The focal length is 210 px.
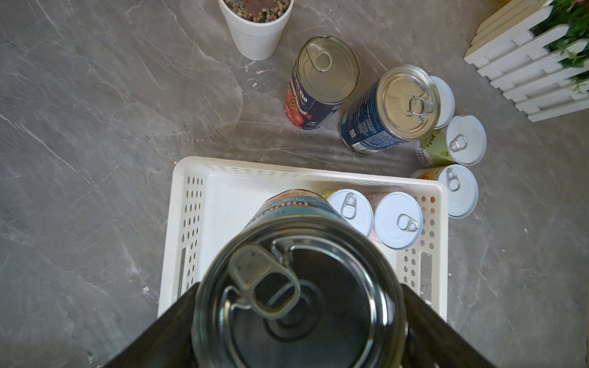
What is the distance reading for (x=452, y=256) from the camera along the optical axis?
37.2cm

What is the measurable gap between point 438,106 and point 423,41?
220 mm

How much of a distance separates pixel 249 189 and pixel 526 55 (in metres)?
0.510

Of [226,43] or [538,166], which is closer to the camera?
[226,43]

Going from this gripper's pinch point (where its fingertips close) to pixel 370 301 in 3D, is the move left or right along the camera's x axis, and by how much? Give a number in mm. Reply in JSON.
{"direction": "right", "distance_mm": 26}

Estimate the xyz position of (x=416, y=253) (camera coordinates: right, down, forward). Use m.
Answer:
(0.178, 0.103, 0.303)

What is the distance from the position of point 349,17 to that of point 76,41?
0.406m

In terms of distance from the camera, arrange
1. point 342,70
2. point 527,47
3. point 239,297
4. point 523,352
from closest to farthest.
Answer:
point 239,297
point 342,70
point 527,47
point 523,352

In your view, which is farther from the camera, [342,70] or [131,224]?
[131,224]

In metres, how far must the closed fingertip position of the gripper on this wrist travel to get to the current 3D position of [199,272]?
0.244

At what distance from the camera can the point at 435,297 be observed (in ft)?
0.884

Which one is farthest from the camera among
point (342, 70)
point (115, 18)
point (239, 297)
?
point (115, 18)

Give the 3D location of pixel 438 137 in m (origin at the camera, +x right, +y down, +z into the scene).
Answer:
(0.224, -0.060, 0.322)

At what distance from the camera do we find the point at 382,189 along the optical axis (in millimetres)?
305

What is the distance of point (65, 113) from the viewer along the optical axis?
26.6 cm

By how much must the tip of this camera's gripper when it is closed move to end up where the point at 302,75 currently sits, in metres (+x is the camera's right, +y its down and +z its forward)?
(0.007, -0.155, 0.127)

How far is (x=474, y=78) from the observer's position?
406 millimetres

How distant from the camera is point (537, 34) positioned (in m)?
0.320

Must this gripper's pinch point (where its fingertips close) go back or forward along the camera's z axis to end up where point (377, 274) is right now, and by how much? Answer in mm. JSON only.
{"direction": "back", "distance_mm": 24}

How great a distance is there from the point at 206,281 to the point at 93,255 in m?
0.309

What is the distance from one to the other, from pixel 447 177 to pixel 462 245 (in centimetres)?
15.8

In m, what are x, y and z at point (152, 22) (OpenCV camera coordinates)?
(-0.206, -0.209, 0.293)

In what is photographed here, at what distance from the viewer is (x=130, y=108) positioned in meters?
0.282

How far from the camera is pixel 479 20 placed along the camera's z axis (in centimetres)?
41.7

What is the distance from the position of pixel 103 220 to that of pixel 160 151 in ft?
0.356

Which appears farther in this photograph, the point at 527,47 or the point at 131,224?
the point at 527,47

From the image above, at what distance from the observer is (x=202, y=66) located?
0.304 metres
